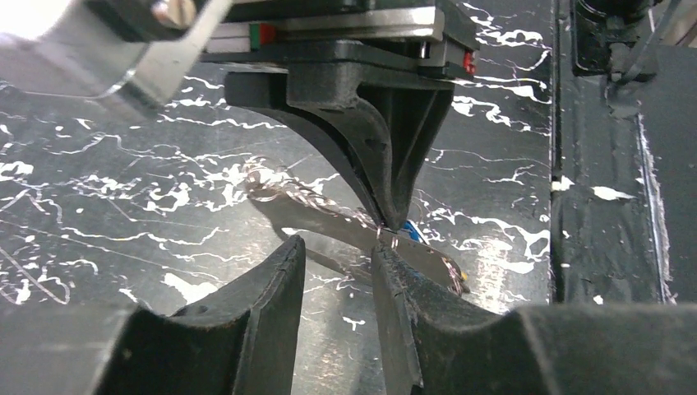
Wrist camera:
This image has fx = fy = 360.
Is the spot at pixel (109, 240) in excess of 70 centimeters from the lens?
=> no
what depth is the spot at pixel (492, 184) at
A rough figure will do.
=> 30 centimeters
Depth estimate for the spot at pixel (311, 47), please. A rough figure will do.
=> 9 centimeters
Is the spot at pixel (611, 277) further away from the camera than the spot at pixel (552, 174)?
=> no
